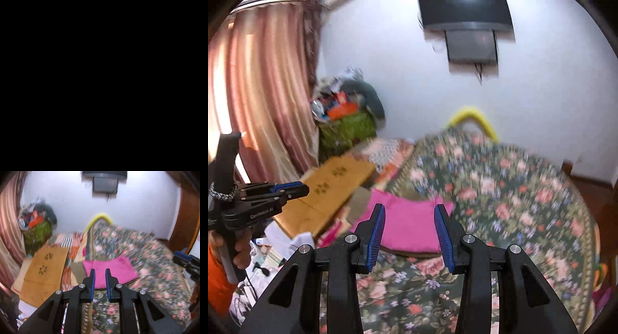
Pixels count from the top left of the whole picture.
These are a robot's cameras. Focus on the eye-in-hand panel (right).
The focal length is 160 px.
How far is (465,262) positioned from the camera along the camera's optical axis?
61 mm

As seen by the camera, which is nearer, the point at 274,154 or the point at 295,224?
the point at 295,224

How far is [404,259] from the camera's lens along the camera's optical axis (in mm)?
342

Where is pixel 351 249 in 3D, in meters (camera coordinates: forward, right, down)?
(0.067, -0.028, 0.038)

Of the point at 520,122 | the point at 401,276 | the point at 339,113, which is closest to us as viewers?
the point at 401,276

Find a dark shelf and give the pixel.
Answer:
[469,33]

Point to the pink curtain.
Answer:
(259, 102)

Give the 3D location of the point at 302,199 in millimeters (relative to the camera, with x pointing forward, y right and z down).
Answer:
(597, -482, 131)

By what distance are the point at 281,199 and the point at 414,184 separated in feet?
1.437

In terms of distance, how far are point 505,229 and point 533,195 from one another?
0.185 m

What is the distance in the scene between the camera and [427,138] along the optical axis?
0.722 meters

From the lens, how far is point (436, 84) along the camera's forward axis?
4.006 ft

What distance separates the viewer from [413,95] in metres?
1.366

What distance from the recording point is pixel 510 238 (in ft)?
0.872

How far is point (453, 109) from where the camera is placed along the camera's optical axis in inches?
50.72

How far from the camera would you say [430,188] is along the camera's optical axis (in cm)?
54.9

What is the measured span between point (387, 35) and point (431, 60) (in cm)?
52.5

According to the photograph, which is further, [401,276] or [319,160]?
[319,160]

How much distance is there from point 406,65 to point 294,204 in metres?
1.376
